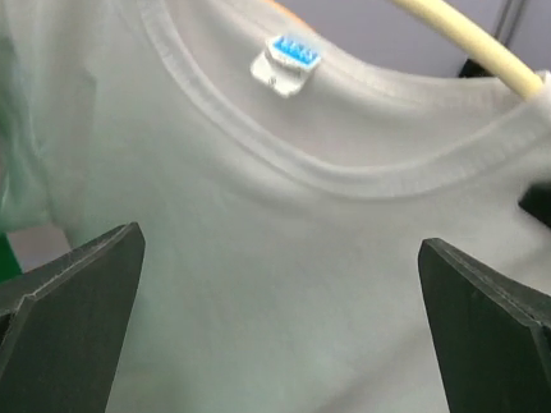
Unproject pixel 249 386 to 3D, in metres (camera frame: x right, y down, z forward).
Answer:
(-0.016, 0.111, 0.313)

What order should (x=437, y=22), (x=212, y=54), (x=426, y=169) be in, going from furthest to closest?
(x=212, y=54), (x=426, y=169), (x=437, y=22)

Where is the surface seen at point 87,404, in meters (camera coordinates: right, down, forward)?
(-0.041, 0.044, 0.112)

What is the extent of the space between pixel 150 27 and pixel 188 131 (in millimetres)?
54

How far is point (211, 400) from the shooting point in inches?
13.21

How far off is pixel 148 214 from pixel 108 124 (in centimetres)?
5.8

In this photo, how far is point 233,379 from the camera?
1.048ft

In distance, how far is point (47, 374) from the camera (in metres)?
0.092

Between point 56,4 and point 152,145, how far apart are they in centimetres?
8.9

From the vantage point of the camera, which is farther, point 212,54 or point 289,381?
point 289,381

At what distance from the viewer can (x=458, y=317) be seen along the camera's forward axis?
4.52 inches

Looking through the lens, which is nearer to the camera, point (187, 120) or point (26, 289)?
point (26, 289)

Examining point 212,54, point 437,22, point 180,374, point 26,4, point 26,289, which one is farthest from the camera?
point 180,374

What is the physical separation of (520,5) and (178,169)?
77.9 cm

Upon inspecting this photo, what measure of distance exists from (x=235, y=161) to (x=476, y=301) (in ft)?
0.537

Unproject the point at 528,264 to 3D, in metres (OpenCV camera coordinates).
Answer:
(0.105, 0.024, 0.206)

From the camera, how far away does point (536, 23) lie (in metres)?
0.800

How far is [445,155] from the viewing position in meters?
0.202

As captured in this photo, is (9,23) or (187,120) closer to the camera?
(187,120)

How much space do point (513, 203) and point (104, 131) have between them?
219mm

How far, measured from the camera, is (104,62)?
267 millimetres

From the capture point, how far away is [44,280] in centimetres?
9.9

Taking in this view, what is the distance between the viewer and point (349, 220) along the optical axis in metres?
0.239
